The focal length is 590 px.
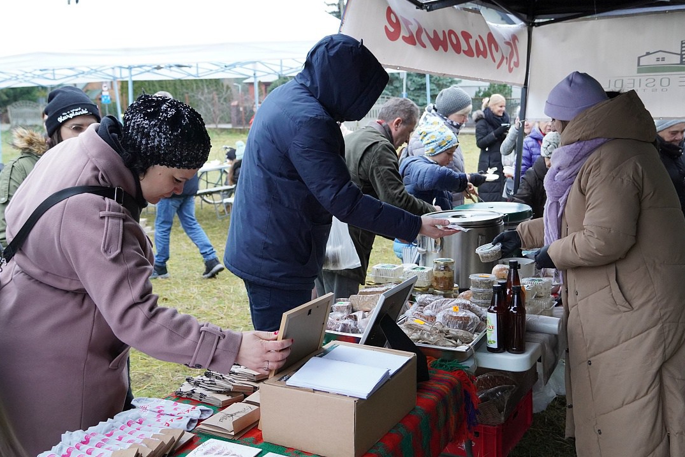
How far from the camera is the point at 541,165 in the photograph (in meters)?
4.65

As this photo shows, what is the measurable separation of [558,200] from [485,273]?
0.58m

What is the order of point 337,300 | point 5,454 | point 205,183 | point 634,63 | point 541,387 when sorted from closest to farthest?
1. point 5,454
2. point 337,300
3. point 541,387
4. point 634,63
5. point 205,183

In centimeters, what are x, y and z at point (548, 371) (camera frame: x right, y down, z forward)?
(87, 60, 251)

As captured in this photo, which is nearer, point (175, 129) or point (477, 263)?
point (175, 129)

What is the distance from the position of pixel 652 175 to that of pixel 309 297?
1.48m

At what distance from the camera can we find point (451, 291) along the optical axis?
2.85m

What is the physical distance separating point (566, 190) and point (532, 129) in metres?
4.66

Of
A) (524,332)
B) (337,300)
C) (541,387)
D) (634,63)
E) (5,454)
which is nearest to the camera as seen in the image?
(5,454)

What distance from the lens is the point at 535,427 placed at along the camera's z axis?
11.6 ft

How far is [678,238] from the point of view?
2386 mm

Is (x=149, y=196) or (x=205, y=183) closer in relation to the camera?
(x=149, y=196)

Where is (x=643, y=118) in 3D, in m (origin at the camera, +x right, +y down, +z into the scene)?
(1.22, -0.45, 2.40)

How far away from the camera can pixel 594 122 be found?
2388mm

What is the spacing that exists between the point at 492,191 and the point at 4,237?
5.73 metres

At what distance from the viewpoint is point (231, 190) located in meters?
10.7

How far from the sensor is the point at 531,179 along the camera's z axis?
4.68m

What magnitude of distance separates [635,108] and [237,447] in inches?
79.0

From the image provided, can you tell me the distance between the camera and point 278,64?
32.8 ft

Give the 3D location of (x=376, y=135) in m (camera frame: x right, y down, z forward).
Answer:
(0.21, -0.58, 3.68)

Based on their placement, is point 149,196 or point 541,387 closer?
point 149,196

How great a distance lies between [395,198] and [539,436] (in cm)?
160

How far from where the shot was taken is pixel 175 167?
151 centimetres
